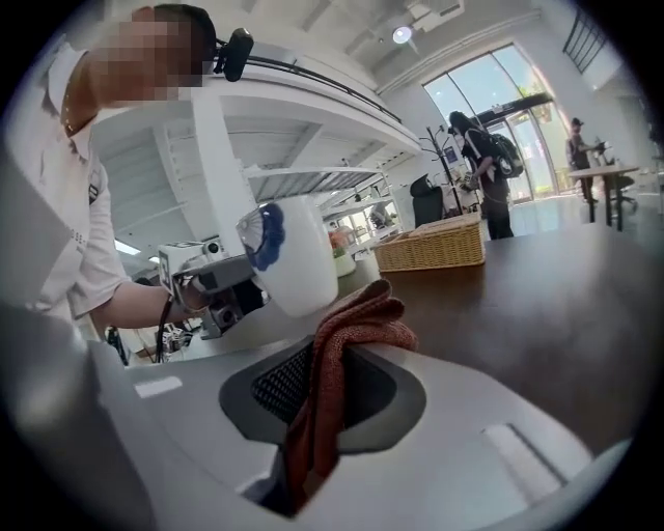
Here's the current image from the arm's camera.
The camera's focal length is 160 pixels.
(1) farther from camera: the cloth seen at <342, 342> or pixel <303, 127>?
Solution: pixel <303, 127>
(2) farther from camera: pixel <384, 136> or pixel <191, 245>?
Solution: pixel <384, 136>
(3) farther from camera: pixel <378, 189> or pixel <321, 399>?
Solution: pixel <378, 189>
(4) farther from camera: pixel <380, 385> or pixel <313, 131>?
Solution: pixel <313, 131>
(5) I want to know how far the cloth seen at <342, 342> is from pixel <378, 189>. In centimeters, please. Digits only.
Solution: 230.4
